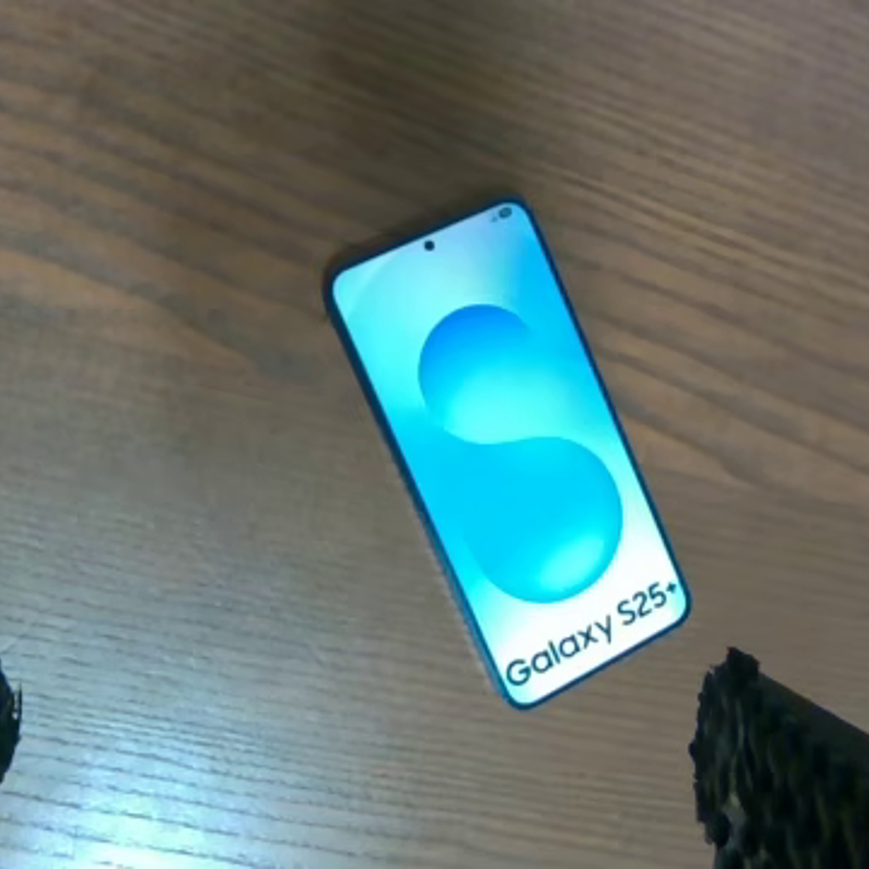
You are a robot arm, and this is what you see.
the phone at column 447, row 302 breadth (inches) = 2.9
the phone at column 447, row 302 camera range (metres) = 0.253
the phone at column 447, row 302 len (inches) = 6.2
